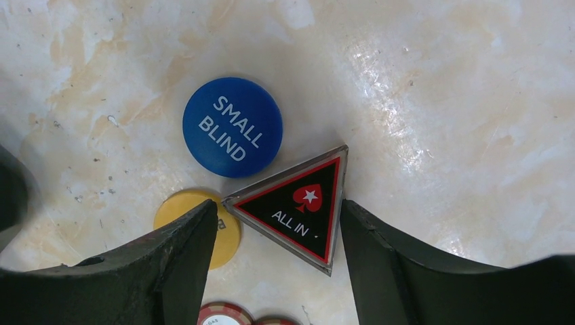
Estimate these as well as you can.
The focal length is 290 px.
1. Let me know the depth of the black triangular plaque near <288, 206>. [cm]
In this image, the depth of the black triangular plaque near <288, 206> is roughly 14.3 centimeters.
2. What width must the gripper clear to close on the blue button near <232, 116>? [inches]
To fit around the blue button near <232, 116>, the fingers should spread 1.9 inches.
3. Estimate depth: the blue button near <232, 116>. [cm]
The camera is separated from the blue button near <232, 116> by 13.9 centimeters.
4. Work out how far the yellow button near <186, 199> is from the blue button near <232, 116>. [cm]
Measured in 3D, the distance from the yellow button near <186, 199> to the blue button near <232, 116> is 5.1 centimeters.
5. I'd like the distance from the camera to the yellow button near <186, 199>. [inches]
The yellow button near <186, 199> appears at a camera distance of 6.1 inches.
